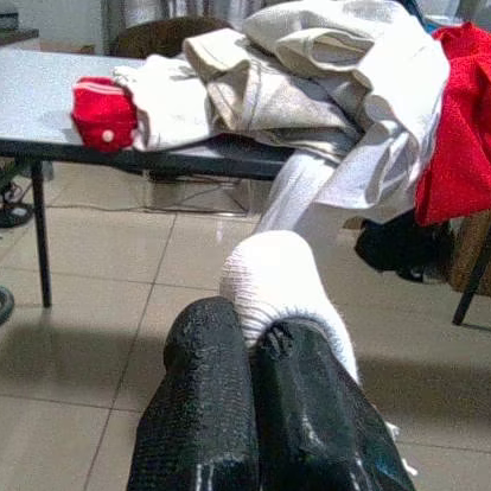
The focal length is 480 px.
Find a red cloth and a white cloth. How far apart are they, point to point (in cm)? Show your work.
Red cloth: at (102, 109), depth ≈ 50.3 cm
White cloth: at (176, 115), depth ≈ 50.4 cm
Gap across the image ≈ 7.8 cm
Depth gap = 50.4 - 50.3 = 0.1 cm
Distance = √(gap across the image² + depth gap²) = √(7.8² + 0.1²) = 7.8 cm
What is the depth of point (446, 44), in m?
0.629
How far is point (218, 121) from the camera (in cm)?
52.1
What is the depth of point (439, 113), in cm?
48.2
